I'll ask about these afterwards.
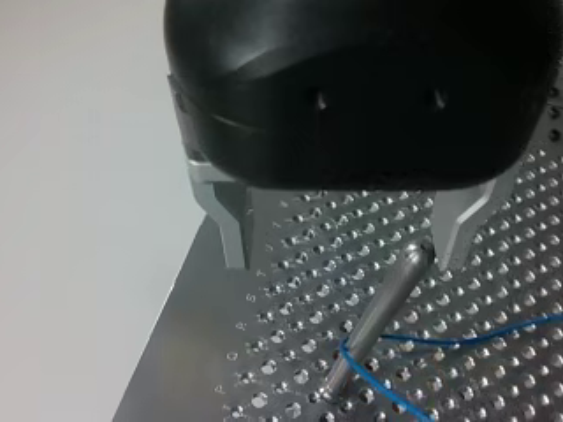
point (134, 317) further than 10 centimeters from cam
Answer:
Yes.
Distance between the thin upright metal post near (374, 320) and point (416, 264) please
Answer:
Roughly 4.9 centimeters.
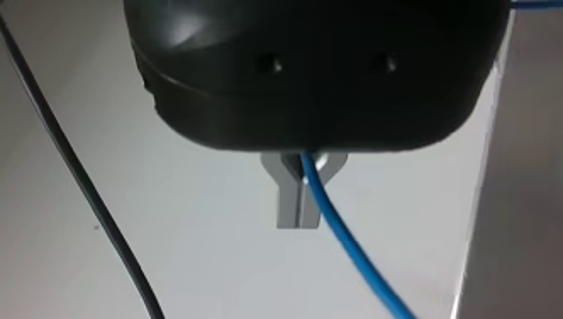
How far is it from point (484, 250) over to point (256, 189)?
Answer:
Roughly 13.4 centimeters.
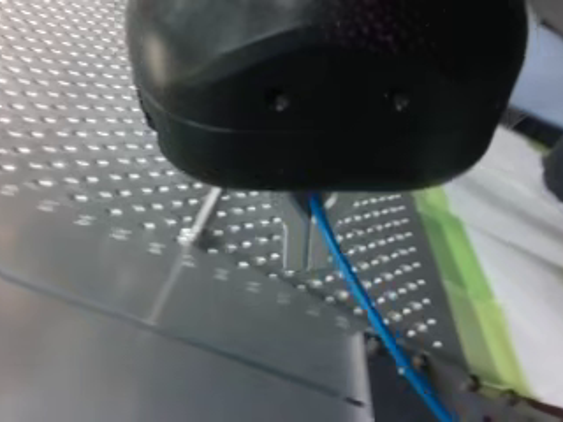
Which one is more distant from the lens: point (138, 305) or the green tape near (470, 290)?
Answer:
The green tape near (470, 290).
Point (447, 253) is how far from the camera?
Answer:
Roughly 45.7 centimeters.
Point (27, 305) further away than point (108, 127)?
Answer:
No.
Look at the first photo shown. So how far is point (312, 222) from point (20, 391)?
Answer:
Roughly 20.5 centimeters.
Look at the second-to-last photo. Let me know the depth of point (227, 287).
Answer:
Roughly 27.4 centimeters.
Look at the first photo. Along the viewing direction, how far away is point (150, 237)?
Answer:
Roughly 36.2 centimeters.
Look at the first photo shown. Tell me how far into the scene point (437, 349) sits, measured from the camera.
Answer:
Roughly 33.6 centimeters.
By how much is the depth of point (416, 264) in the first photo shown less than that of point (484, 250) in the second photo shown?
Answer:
5.8 centimeters.
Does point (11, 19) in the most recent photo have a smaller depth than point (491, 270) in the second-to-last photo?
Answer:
No.
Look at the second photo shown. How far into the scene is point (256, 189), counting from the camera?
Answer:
Roughly 31.8 centimeters.
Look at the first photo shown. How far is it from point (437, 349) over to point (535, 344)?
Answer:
Roughly 7.1 centimeters.
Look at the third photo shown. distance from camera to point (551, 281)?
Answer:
Roughly 52.3 centimeters.
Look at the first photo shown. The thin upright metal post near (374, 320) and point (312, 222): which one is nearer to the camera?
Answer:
The thin upright metal post near (374, 320).
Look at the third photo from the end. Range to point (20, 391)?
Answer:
Roughly 29.7 centimeters.
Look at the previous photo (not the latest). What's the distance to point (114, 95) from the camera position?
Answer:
Roughly 43.7 centimeters.
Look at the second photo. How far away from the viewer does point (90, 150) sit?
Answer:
Roughly 39.3 centimeters.
